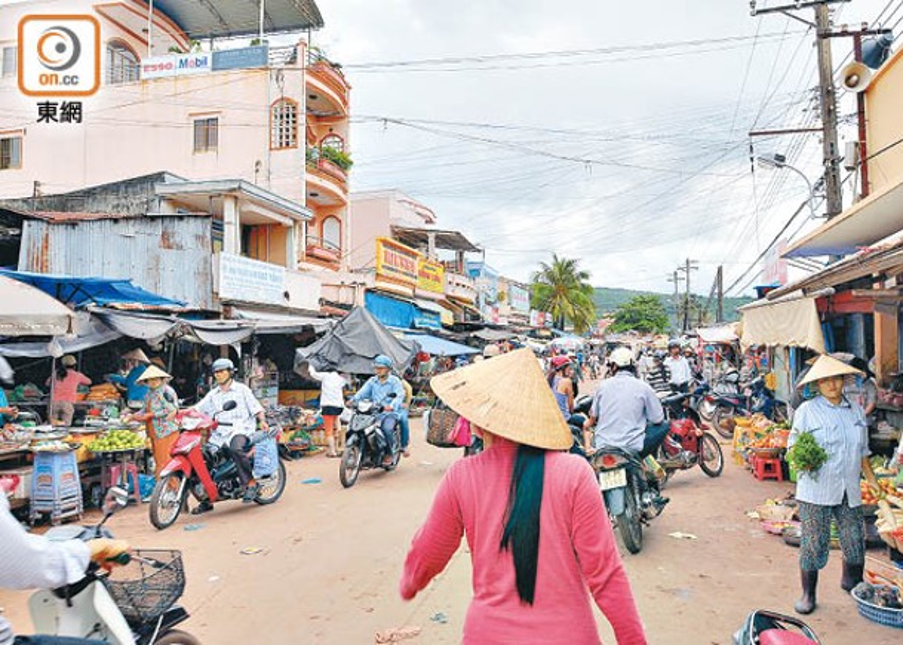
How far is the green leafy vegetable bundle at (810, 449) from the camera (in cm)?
439.1
